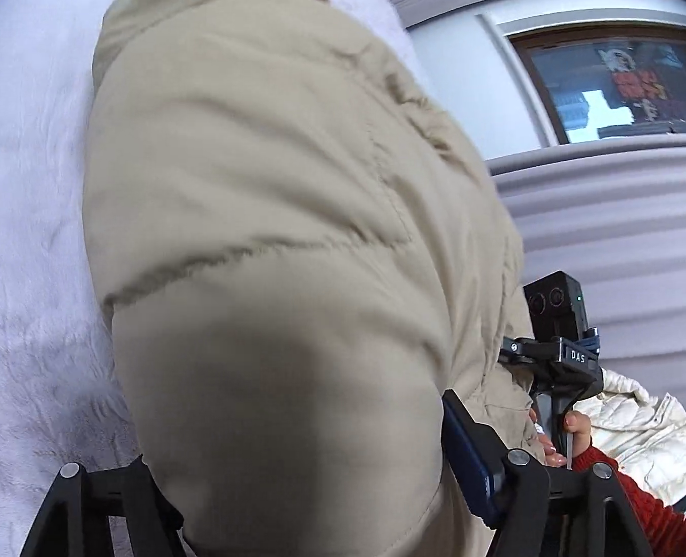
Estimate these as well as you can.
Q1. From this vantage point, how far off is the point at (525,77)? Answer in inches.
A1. approx. 36.5 inches

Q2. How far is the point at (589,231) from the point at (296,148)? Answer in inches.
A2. approx. 43.8 inches

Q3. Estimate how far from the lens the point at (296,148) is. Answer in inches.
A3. approx. 3.5 inches

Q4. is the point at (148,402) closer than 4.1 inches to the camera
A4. yes

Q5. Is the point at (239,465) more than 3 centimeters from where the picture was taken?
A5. yes

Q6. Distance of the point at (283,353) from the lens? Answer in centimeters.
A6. approx. 6.6 centimeters

